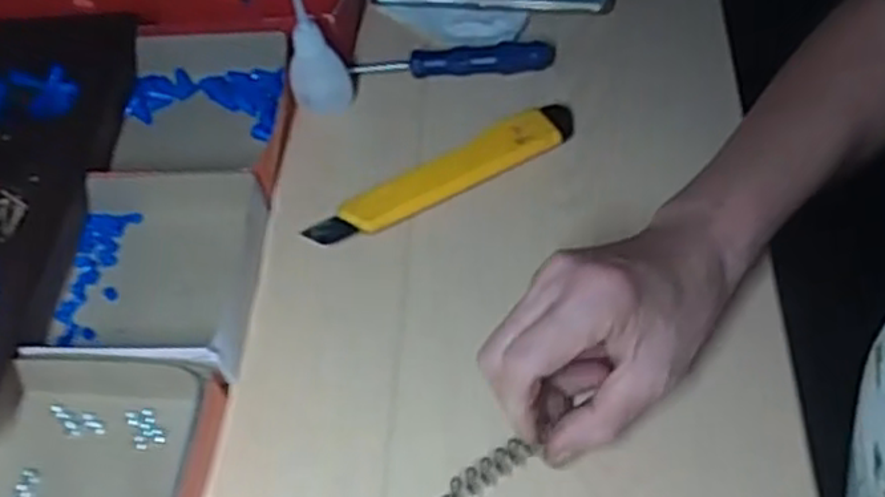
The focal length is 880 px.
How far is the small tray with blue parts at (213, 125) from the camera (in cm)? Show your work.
Edge pixels: (125, 115), (293, 115)
Actual size parallel to the image plane ≈ 10.6 cm
Size in pixels = 293 - 125 = 168 px
Distance from the camera = focal length * actual size / size in pixels = 880 * 10.6 / 168 = 55.5 cm
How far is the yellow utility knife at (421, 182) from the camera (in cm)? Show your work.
Edge pixels: (310, 239), (571, 110)
Actual size parallel to the image plane ≈ 17.0 cm
Size in pixels = sqrt((571 - 310)^2 + (239 - 110)^2) = 291 px
Distance from the camera = focal length * actual size / size in pixels = 880 * 17.0 / 291 = 51.4 cm
